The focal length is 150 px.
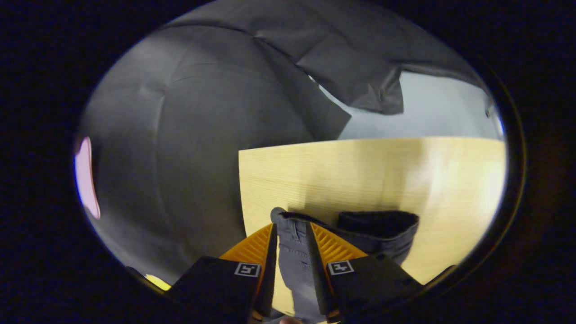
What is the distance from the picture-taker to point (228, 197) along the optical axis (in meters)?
0.27

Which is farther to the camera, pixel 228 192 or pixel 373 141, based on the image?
pixel 228 192

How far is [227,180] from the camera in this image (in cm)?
26.8

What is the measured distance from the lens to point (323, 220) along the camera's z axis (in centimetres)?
17.4

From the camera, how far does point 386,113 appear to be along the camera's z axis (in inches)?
24.77

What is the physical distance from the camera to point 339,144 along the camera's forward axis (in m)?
0.16

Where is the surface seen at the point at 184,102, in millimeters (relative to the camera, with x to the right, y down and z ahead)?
(-192, -128, 196)

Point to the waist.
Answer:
(378, 225)

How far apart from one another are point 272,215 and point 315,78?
1.916 ft

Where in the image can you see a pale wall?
[427,117]

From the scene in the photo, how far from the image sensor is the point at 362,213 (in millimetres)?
134

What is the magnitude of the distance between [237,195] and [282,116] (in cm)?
24.7

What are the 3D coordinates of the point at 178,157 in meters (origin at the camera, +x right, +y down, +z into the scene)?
(-0.185, -0.009, 0.195)

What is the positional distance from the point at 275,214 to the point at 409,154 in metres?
0.21

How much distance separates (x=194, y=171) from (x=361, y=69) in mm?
741

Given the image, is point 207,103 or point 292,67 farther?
point 292,67

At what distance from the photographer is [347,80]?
1.707 feet

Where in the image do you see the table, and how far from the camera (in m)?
[360,171], 0.143 m

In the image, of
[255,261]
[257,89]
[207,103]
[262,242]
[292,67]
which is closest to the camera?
[255,261]

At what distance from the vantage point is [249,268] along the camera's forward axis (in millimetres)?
59
